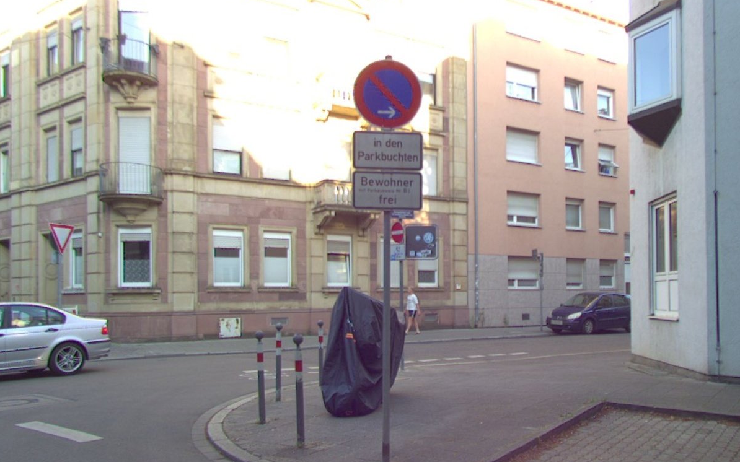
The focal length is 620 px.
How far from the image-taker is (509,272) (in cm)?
2628

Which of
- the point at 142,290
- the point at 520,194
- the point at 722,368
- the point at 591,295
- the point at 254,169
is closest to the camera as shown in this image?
the point at 722,368

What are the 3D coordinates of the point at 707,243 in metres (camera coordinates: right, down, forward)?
(5.04, 0.17, 8.91)

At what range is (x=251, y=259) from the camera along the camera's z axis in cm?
2083

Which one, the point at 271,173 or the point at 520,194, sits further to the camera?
the point at 520,194

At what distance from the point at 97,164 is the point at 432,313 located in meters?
12.6

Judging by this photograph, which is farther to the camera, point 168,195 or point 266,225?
point 266,225

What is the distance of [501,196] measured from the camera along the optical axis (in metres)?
26.1

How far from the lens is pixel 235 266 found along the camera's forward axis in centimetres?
2080

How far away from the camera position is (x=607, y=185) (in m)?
29.3

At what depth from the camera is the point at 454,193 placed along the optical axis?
16.9 feet

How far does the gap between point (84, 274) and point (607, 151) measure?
23.3m

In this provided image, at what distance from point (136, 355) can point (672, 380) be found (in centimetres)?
1366

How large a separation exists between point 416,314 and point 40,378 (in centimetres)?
1286

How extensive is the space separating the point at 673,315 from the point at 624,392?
3.08 m

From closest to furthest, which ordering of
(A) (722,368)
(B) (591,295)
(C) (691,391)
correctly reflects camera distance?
(C) (691,391), (A) (722,368), (B) (591,295)

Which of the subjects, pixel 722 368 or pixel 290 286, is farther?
pixel 290 286

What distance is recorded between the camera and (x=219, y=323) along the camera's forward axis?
19.9 metres

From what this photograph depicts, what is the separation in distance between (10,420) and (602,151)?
1094 inches

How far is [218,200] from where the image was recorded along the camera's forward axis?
807 inches

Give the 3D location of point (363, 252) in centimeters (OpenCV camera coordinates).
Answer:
(-20, 76, 2263)

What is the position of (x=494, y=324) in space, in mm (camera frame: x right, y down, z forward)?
(5225, 3775, 25321)

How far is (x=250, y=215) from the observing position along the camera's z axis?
20.9 m
